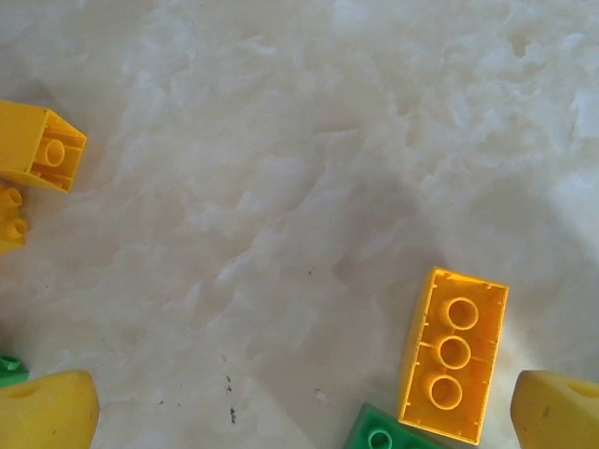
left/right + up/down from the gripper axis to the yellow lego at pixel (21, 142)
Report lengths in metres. Left: 0.125 metres, then up: 0.027 metres
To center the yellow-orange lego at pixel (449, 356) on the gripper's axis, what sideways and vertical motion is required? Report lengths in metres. Right: 0.060 metres, then down: 0.049 metres
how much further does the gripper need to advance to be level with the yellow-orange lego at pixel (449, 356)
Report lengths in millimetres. 65 millimetres
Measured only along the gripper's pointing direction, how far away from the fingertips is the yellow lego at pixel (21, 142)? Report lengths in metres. 0.117 metres
